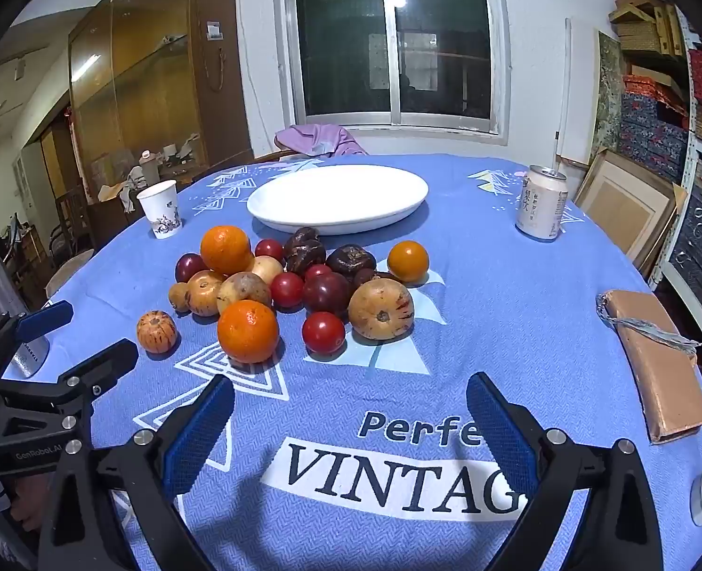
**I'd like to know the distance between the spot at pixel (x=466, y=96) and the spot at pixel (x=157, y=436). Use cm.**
Somewhere around 170.6 centimetres.

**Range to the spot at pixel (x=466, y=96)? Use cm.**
I'd say 122.0 centimetres.

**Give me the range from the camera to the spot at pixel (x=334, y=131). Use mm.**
1132 millimetres from the camera.

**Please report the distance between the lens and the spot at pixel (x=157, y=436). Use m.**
It's 0.061 metres away.

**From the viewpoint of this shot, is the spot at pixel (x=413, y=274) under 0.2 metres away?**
no

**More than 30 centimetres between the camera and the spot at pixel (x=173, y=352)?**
no

